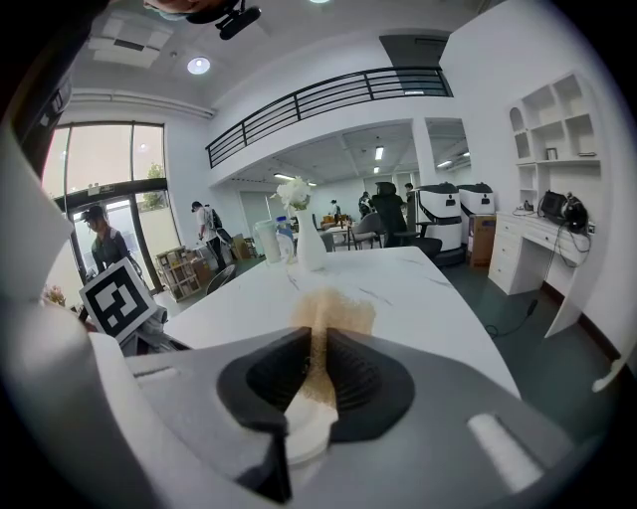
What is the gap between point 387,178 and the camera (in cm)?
525.7

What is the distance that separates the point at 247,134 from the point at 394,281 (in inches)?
185.64

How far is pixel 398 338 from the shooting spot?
19.4 cm

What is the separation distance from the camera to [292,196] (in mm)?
403

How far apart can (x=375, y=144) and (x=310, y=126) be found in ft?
6.955

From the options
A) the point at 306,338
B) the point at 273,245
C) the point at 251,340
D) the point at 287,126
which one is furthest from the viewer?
the point at 287,126

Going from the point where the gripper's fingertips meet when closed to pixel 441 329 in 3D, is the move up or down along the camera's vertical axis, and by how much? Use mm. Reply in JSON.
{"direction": "down", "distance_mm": 66}

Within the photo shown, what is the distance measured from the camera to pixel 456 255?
1.566 m

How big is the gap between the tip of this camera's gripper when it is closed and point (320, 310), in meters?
0.014

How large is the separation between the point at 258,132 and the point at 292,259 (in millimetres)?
4105

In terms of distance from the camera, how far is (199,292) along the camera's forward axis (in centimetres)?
238.7

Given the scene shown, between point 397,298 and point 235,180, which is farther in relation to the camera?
point 235,180

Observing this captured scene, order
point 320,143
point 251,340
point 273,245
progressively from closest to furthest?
point 251,340, point 273,245, point 320,143

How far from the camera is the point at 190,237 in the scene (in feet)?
10.875

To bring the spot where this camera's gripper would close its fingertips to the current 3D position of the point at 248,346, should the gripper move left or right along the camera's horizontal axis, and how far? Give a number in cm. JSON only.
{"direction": "left", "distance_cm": 3.1}

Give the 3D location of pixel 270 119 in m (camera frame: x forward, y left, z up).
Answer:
(2.764, 1.156, 3.203)

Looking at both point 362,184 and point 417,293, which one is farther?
point 362,184

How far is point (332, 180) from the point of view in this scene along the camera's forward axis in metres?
5.585

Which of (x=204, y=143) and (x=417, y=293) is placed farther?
(x=204, y=143)

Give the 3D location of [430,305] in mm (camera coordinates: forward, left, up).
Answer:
(239, -213, -99)

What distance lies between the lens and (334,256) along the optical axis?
0.616 metres

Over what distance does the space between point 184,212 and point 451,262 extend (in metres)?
5.728

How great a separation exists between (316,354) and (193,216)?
493.2cm

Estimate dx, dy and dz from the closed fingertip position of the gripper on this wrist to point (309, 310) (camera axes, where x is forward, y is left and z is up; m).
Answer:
(0.016, 0.001, 0.005)

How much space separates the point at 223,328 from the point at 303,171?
5.862 meters

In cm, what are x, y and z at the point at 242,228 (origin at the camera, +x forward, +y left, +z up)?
(508.1, 278.6, 94.7)

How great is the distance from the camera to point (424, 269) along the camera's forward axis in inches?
14.52
